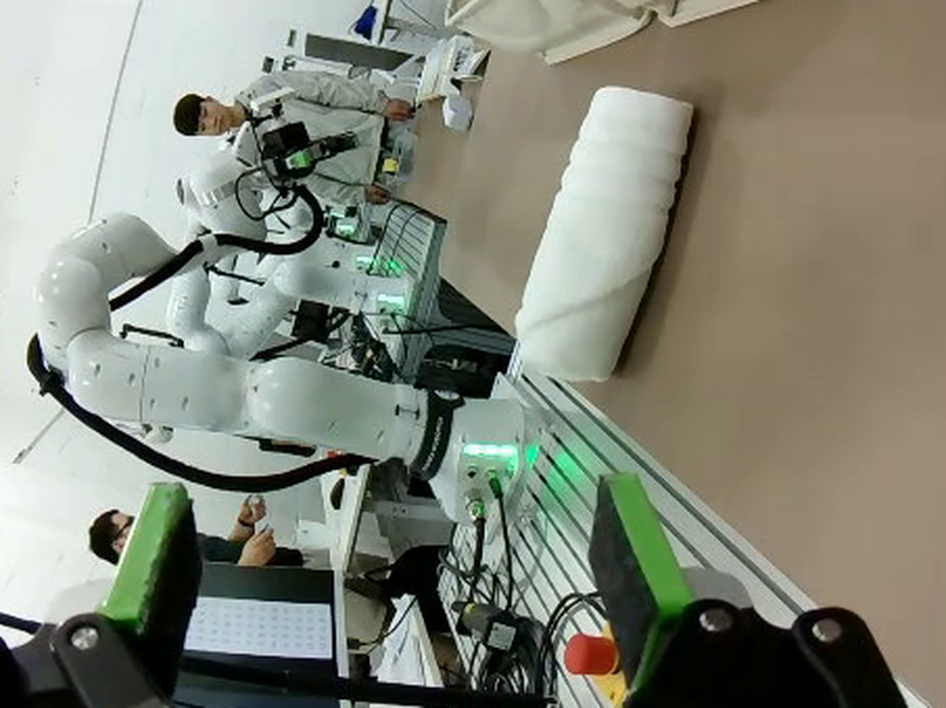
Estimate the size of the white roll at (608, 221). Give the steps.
True size: about 21.1 cm
Opposite edges: (556, 376), (652, 95)
Apparent size = sqrt((652 - 556)^2 + (376 - 95)^2) = 297 px
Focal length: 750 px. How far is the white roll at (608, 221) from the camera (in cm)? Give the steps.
Depth = focal length * true size / apparent size = 750 * 21.1 / 297 = 53.3 cm
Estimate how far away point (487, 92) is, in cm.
113.8
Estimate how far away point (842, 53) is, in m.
0.362
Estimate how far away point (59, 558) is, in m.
3.640
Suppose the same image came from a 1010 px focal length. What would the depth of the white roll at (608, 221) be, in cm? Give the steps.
Depth = focal length * true size / apparent size = 1010 * 21.1 / 297 = 71.8 cm
